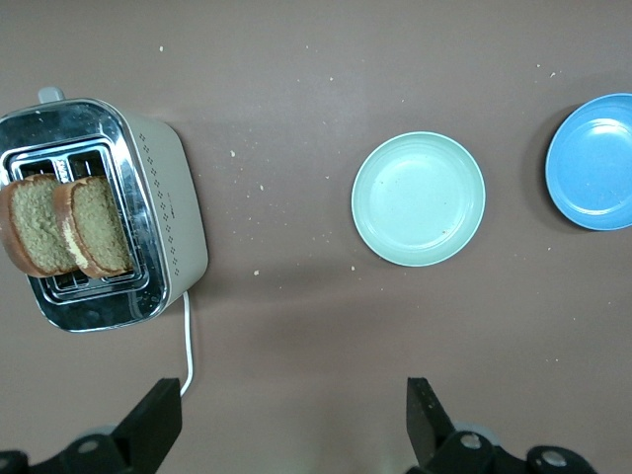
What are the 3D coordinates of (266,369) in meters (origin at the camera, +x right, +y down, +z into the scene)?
(-0.087, 0.211, 0.627)

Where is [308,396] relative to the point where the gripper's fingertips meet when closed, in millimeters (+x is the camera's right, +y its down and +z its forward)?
(-7, 196, 472)

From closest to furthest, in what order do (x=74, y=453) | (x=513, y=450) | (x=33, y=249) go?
(x=74, y=453) < (x=33, y=249) < (x=513, y=450)

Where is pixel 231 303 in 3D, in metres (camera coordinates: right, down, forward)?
(-0.139, 0.099, 0.608)

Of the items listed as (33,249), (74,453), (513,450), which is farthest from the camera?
(513,450)

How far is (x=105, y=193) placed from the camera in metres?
0.418

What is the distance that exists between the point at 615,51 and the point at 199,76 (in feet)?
1.968

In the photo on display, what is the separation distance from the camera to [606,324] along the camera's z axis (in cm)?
61.7

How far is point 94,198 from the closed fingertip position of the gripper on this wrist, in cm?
34.0

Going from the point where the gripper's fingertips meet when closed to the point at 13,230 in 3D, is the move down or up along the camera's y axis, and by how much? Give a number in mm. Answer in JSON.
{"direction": "up", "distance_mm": 72}

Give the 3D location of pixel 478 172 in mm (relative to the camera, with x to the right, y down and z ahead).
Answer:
(230, -100, 551)

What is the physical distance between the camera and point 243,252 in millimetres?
594

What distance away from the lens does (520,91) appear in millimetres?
557

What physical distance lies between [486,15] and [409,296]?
426 millimetres

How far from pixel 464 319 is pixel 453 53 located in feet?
1.326

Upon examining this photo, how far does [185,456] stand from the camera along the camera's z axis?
2.146 feet

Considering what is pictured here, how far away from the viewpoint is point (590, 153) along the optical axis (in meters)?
0.563

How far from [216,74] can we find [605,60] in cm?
56.3

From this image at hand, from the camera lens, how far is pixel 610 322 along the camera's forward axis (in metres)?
0.617

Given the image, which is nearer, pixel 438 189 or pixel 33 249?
pixel 33 249

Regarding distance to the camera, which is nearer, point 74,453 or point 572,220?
point 74,453

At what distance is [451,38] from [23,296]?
76.6cm

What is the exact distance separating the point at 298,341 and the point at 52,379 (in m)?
0.414

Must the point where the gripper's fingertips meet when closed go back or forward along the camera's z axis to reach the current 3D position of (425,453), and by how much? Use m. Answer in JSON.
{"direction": "back", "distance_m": 0.044}

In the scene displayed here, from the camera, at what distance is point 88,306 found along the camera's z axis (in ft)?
1.380

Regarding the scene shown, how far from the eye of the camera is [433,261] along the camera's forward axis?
580mm

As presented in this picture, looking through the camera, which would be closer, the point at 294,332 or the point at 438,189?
the point at 438,189
